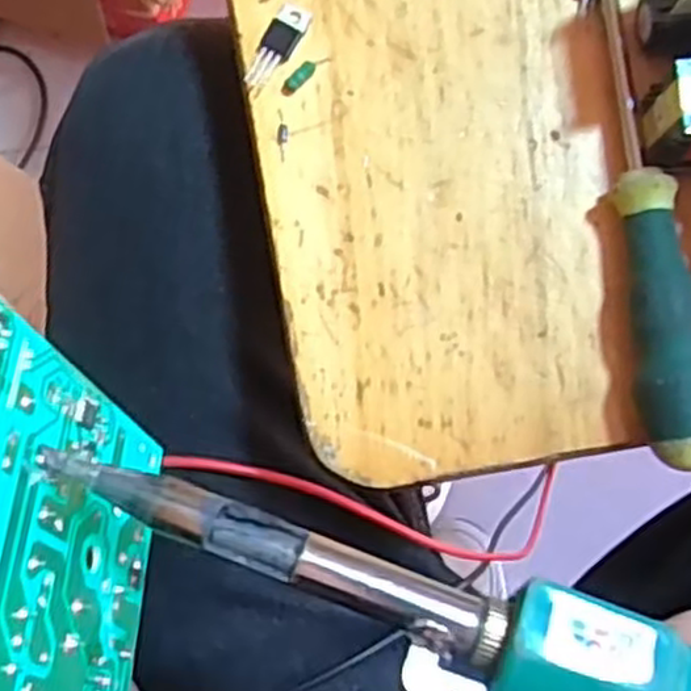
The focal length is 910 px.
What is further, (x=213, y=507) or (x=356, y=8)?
(x=356, y=8)

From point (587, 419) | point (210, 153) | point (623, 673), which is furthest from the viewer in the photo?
point (210, 153)

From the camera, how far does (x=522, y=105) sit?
27.7 centimetres

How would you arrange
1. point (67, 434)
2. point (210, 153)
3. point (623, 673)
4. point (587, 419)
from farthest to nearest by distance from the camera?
point (210, 153) → point (587, 419) → point (67, 434) → point (623, 673)

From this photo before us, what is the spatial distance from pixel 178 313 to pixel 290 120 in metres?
0.08

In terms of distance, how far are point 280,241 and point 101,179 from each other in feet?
0.30

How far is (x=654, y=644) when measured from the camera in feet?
0.56

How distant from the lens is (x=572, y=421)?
0.27 metres

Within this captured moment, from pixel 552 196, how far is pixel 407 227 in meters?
0.04

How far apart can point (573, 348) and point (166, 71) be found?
17.7cm

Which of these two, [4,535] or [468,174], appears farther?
[468,174]

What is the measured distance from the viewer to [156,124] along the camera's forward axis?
1.065 feet

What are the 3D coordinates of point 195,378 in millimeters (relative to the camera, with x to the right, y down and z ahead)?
(-53, 12, 325)

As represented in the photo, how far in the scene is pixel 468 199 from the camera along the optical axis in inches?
10.87

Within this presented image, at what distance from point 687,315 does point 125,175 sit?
0.20m

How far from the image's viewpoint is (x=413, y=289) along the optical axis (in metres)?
0.28

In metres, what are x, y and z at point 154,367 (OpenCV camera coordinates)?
(-0.067, 0.007, 0.323)

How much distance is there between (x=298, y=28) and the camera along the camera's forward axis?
0.928 ft

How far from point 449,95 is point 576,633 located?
0.17 meters

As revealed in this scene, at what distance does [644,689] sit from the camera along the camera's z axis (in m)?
0.17

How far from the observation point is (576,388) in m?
0.27

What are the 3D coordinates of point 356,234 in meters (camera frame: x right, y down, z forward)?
(0.004, -0.034, 0.278)

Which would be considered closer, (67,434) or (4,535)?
(4,535)
